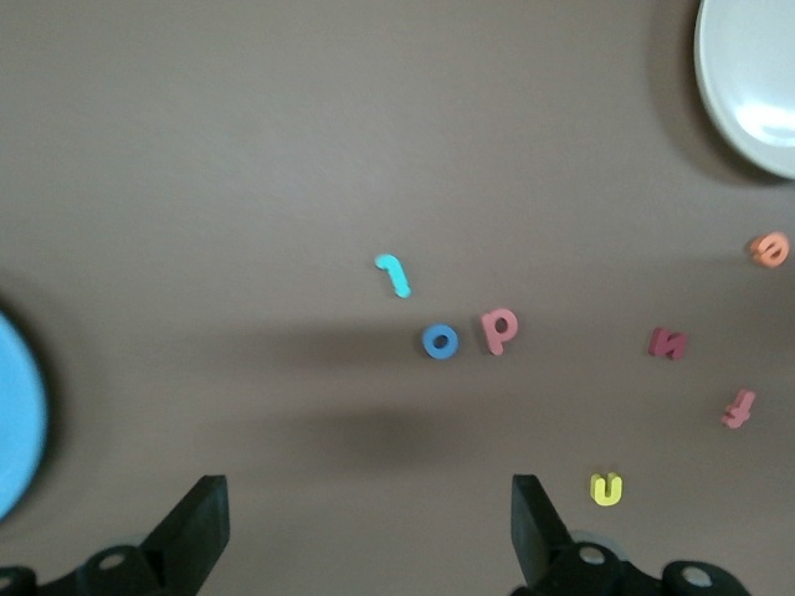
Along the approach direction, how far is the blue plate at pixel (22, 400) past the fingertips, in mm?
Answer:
140 mm.
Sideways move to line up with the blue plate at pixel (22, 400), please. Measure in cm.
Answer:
Left: 23.2 cm.
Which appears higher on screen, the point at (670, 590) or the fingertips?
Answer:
The fingertips.
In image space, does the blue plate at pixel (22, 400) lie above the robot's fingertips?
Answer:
Yes.
